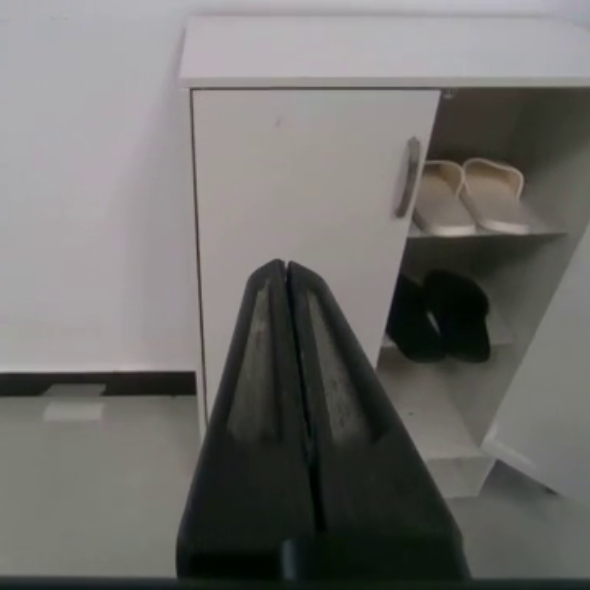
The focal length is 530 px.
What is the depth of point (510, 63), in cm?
52.7
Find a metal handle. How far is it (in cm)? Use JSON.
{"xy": [413, 148], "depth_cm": 51.8}
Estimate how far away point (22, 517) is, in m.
0.923
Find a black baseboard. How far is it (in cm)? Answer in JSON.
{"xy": [151, 382], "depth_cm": 111.6}
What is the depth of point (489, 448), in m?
0.877
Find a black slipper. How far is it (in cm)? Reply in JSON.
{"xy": [458, 300], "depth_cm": 85.1}
